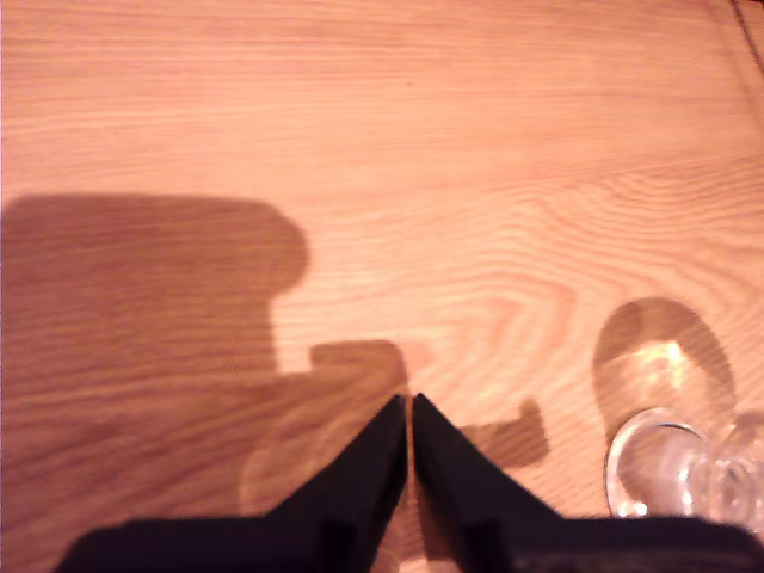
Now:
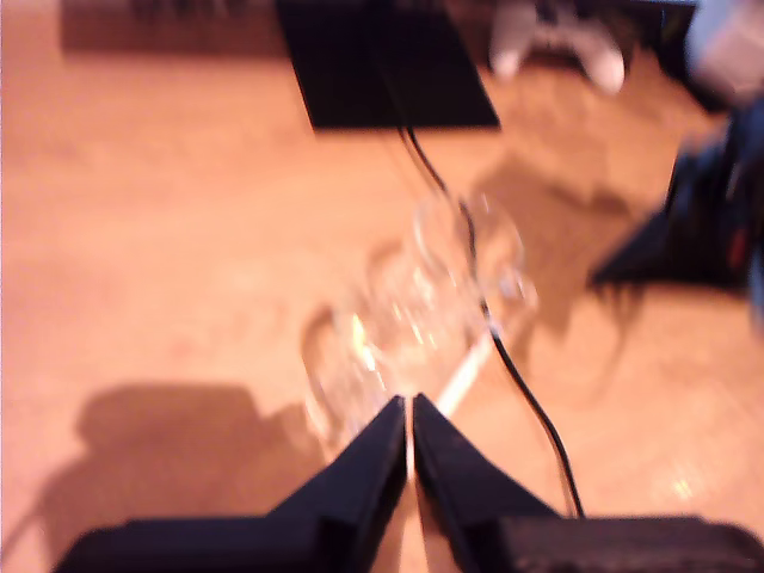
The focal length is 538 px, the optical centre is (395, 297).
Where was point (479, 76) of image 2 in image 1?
out of view
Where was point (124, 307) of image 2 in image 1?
[313, 262]
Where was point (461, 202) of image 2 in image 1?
out of view
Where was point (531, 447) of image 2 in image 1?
out of view
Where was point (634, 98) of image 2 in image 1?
out of view
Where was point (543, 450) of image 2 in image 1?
out of view
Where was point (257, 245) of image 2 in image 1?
[522, 169]
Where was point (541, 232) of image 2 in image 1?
out of view
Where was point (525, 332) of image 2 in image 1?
out of view
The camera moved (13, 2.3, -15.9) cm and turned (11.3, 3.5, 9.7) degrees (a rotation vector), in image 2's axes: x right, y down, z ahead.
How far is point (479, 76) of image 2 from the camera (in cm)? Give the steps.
Match in image 1: out of view, so can't triangulate
Depth ~ 55.1 cm
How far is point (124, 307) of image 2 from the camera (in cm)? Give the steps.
Match in image 1: (313, 262)
Lens distortion: small
Without the rotation = (313, 262) rotated by (-11.3, -3.5, -9.7) degrees = (282, 386)
Shift in x = 282 - 124 = 158 px
Pixels from centre = 282 - 395 = -113 px
Depth = (focal length * move right - pixels from centre * move ahead) / shift = (538 * 13 - (-113) * (-15.9)) / 158 = (6994 - 1796.7) / 158 = 5197.3 / 158 = 32.9 cm
